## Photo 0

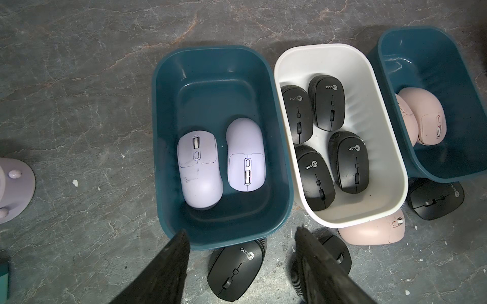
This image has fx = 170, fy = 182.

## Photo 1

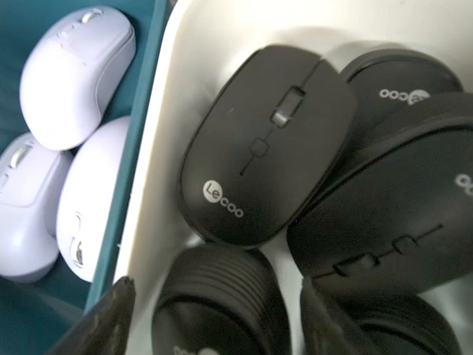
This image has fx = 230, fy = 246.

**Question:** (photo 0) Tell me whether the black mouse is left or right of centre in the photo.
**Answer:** right

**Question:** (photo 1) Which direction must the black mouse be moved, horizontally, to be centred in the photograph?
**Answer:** left

